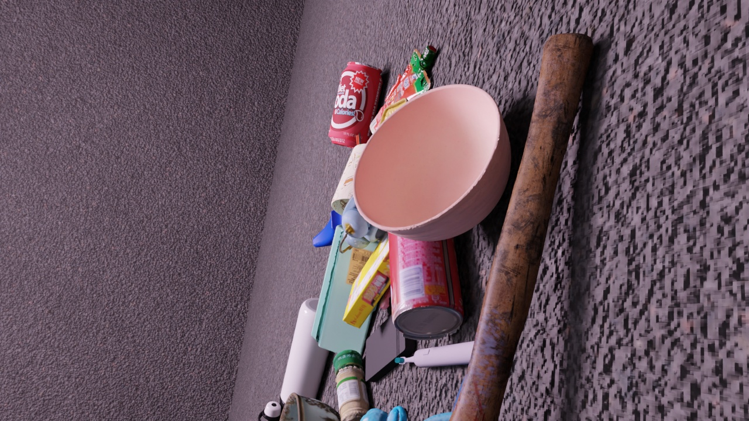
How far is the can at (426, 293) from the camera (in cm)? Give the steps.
Edges: (426, 241), (426, 339)
True size across the line of sight ≈ 9.6 cm
Size in pixels = 339 - 241 = 98 px
Focal length ≈ 540 px
Depth = focal length × true size / size in pixels = 540 × 9.6 / 98 = 52.9 cm
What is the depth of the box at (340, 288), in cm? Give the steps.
Edges: (358, 249), (335, 353)
True size across the line of sight ≈ 15.1 cm
Size in pixels = √((358 - 335)² + (353 - 249)²) = 107 px
Depth = focal length × true size / size in pixels = 540 × 15.1 / 107 = 76.2 cm
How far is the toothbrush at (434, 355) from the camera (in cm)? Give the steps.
Edges: (394, 361), (472, 349)
True size across the line of sight ≈ 7.6 cm
Size in pixels = √((472 - 394)² + (361 - 349)²) = 79 px
Depth = focal length × true size / size in pixels = 540 × 7.6 / 79 = 51.9 cm
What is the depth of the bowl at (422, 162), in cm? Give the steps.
Edges: (357, 166), (510, 166)
True size across the line of sight ≈ 13.9 cm
Size in pixels = 510 - 357 = 153 px
Depth = focal length × true size / size in pixels = 540 × 13.9 / 153 = 49.1 cm
